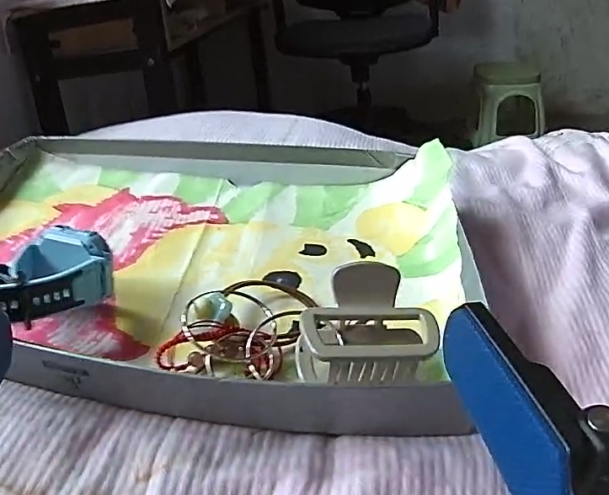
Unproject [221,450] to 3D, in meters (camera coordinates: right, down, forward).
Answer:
(-0.032, 0.087, 0.205)

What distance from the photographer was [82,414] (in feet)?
0.695

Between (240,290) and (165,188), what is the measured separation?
0.148 meters

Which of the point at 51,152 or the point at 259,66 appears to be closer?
the point at 51,152

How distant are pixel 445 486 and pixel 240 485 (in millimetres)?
80

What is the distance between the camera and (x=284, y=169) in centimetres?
41.7

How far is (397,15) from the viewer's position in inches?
63.16

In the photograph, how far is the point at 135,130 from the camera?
22.42 inches

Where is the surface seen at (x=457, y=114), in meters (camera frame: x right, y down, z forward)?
(0.671, -0.543, 2.109)

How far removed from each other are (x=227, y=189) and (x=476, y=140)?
1544 millimetres

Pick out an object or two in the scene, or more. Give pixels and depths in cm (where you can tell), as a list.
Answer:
- blue watch [60, 266]
- shallow grey box [186, 396]: 20.7 cm
- red cord [237, 330]

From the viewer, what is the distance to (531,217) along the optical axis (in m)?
0.394

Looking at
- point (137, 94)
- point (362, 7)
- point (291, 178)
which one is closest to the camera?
point (291, 178)

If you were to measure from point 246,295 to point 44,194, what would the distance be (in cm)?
21.2

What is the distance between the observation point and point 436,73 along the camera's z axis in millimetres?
2031

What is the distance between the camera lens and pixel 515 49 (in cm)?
194.4

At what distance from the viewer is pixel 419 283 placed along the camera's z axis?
304 millimetres

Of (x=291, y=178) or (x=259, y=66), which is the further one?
(x=259, y=66)
